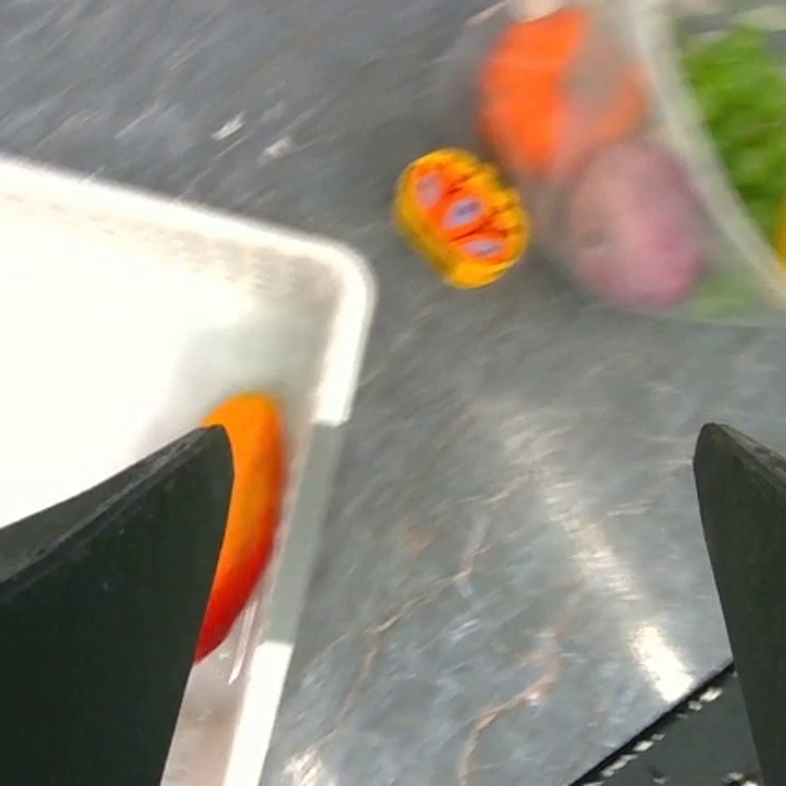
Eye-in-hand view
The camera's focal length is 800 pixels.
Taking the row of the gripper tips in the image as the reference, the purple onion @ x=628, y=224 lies above it.
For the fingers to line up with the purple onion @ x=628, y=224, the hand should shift 6.6 cm to the right.
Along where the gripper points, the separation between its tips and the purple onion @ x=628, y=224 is 16.5 cm.
